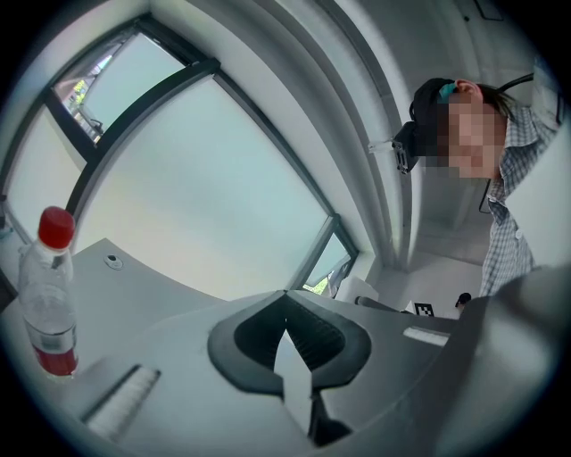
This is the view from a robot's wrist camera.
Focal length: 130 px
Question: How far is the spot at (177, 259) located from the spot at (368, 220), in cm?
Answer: They're about 166.8 cm apart.

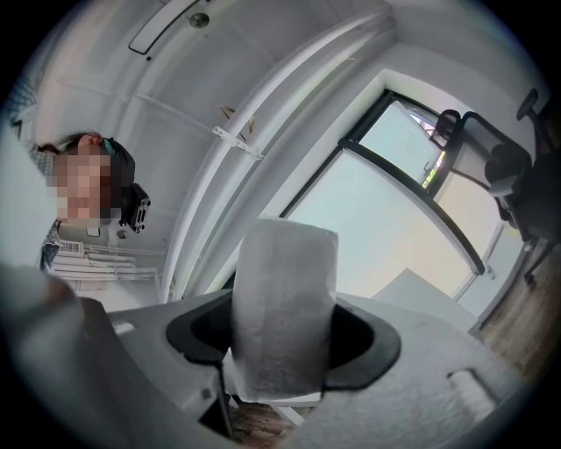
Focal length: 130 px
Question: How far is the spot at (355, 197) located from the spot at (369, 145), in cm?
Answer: They're about 58.0 cm apart.

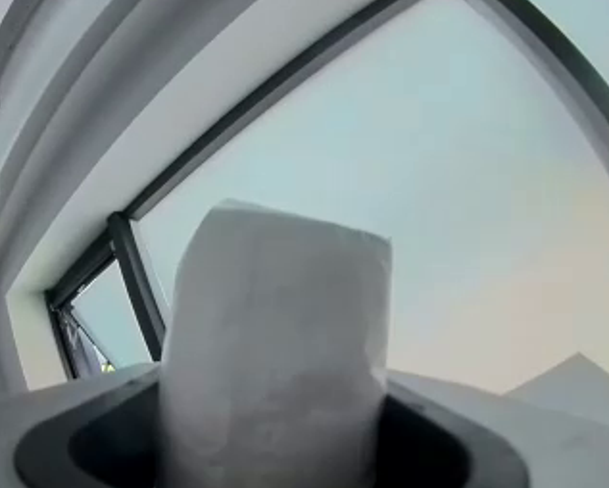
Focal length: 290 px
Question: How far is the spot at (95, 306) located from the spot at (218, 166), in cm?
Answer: They're about 117.2 cm apart.

